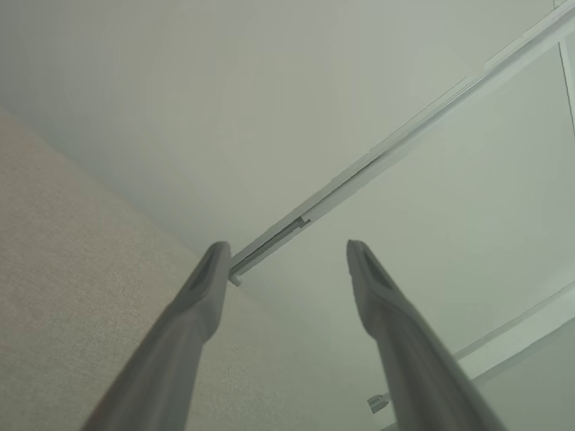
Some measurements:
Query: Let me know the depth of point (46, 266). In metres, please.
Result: ~0.233 m.
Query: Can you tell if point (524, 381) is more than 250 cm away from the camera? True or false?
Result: False.
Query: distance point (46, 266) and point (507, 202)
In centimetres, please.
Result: ~108.9 cm.
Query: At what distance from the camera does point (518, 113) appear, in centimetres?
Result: ~75.5 cm.
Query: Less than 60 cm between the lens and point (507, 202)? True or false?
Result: False.
